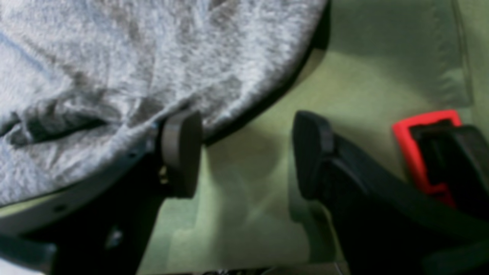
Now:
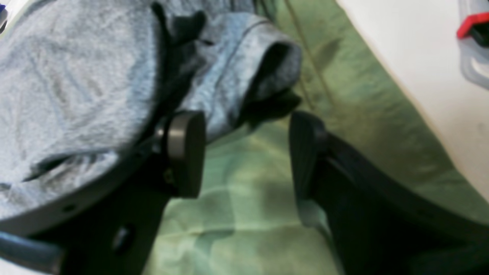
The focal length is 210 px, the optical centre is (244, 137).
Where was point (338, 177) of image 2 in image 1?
on the gripper
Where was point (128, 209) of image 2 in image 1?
on the gripper
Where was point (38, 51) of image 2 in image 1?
out of view
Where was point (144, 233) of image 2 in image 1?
on the gripper
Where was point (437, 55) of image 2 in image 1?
out of view
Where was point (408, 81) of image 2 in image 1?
out of view
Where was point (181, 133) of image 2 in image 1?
moved
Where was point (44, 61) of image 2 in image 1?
out of view
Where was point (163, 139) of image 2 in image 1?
on the gripper
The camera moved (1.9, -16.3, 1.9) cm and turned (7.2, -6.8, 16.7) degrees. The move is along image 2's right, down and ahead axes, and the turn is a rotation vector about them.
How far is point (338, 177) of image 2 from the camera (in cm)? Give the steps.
Same point in image 1: it moves with the camera, so can't triangulate
Depth by eye ≈ 7.1 cm
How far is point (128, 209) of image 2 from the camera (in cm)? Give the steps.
Same point in image 1: it moves with the camera, so can't triangulate
Depth by eye ≈ 6.6 cm
